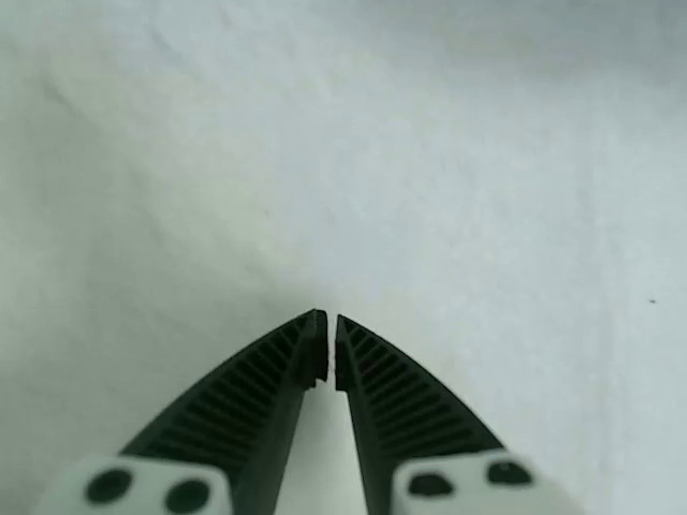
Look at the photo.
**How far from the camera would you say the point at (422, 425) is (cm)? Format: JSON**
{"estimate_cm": 9.0}

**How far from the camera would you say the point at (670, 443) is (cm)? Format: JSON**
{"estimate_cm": 13.6}

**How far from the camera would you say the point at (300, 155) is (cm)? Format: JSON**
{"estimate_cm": 14.3}

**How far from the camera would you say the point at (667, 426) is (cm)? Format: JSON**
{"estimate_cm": 13.7}

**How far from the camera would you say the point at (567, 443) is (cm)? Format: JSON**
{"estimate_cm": 13.6}

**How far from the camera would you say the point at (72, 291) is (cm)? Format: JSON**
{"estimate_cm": 13.9}

